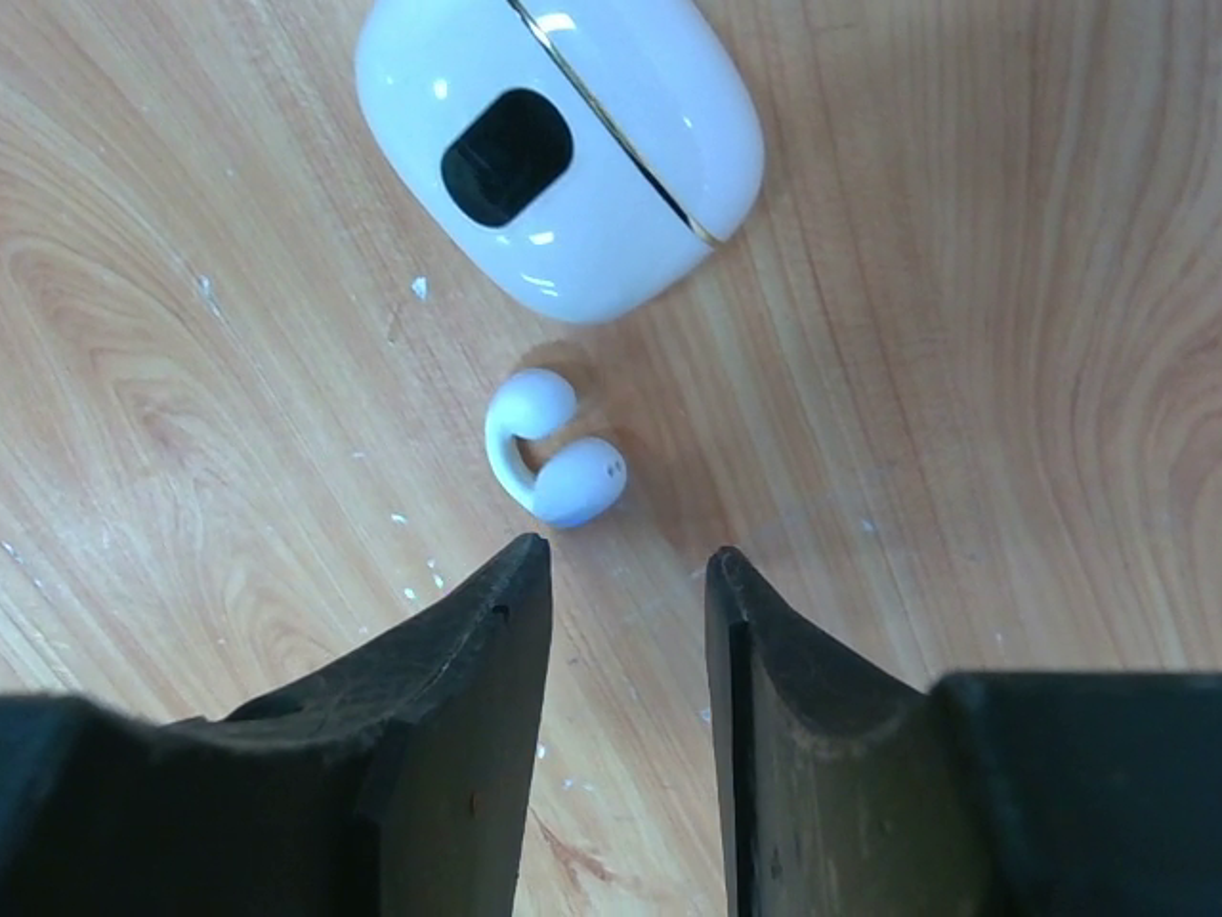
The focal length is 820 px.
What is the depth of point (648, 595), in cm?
16.2
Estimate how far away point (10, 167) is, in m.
0.14
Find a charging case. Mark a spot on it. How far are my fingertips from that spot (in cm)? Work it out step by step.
Where the fingertips would meet: pixel (623, 553), depth ≈ 14.9 cm
Charging case: pixel (560, 109), depth ≈ 10.1 cm
Forward = object depth − fingertip depth = 10.1 − 14.9 = -4.8 cm
Right of the fingertips ≈ -0.6 cm
Down from the fingertips ≈ -6.0 cm
Straight-line distance = √(forward² + right² + down²) = √((-4.8)² + (-0.6)² + (-6.0)²) = 7.7 cm
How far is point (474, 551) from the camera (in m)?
0.16
